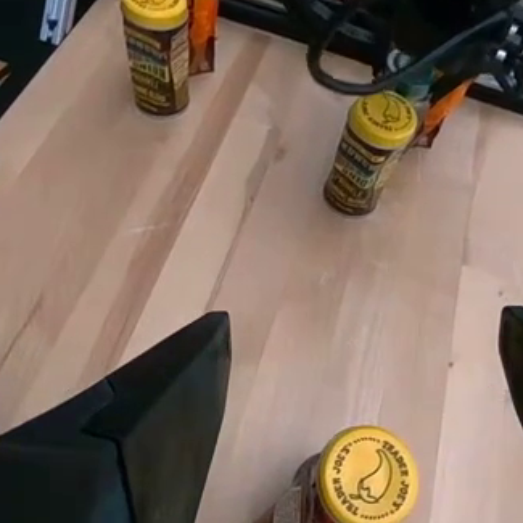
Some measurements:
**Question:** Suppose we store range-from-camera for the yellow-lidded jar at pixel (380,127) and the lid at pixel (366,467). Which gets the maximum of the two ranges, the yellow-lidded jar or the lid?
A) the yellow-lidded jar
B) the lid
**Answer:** A)

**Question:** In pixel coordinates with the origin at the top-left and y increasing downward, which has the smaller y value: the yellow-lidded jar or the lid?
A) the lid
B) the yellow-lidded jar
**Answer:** B)

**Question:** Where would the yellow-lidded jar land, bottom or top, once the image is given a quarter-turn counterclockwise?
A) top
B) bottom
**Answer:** A)

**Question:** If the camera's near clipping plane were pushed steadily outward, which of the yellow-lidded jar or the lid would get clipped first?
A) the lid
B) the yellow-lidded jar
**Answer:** A)

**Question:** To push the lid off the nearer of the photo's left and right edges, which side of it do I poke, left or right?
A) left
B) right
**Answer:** A)

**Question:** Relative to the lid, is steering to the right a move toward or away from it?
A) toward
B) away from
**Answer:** A)

